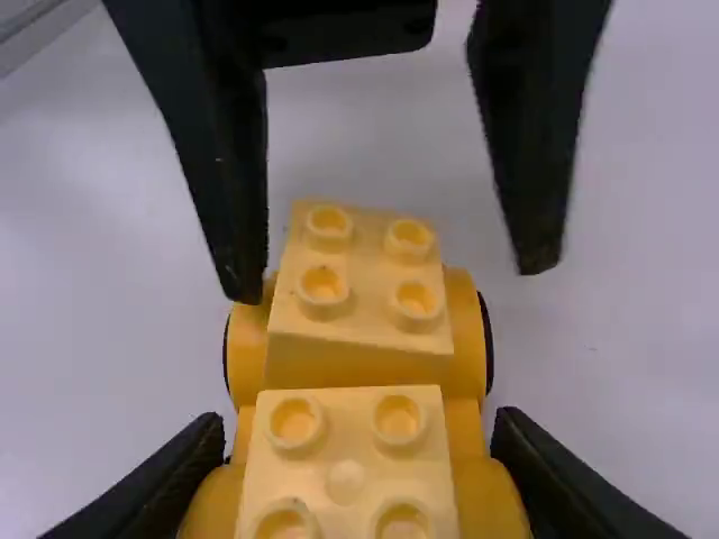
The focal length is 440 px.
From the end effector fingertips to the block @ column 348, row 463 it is 27 millimetres.
